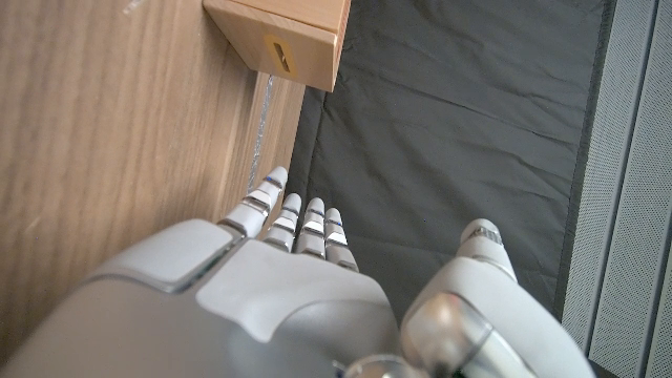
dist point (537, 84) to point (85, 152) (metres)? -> 0.923 m
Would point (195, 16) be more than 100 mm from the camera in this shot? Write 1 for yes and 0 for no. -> 1
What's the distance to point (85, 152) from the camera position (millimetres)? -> 99 mm
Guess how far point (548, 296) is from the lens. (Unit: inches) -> 25.9 in
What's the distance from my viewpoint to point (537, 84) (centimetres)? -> 66.7 cm
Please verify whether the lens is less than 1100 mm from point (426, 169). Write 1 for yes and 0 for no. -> 1
